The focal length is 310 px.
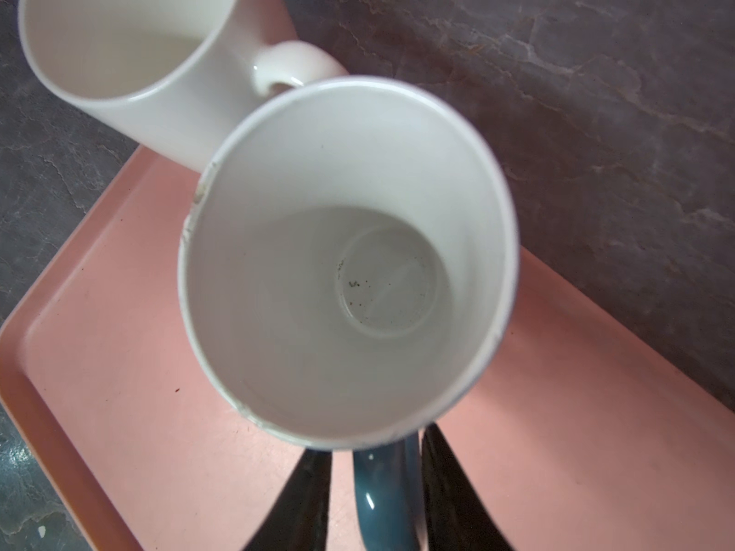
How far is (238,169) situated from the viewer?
3.37 inches

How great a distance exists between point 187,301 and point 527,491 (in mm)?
170

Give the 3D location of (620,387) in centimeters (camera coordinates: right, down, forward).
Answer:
(12.1, 5.0, 14.8)

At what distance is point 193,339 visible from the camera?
76 millimetres

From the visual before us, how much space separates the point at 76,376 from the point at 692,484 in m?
0.345

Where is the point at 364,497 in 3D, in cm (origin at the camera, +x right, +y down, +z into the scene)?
(-0.1, 5.2, 7.9)

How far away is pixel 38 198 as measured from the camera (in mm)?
231

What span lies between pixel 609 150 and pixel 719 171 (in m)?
0.050

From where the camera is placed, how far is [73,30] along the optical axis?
11.0 cm

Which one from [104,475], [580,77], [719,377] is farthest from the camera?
[104,475]

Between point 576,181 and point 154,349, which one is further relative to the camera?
point 154,349

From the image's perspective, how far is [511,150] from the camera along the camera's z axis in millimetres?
171

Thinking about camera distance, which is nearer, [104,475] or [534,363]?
[534,363]

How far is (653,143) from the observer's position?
0.158 m

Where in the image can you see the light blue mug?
[346,262]

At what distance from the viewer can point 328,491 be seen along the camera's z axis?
0.089m

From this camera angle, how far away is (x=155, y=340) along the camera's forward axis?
198 millimetres

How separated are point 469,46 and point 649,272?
6.02 inches
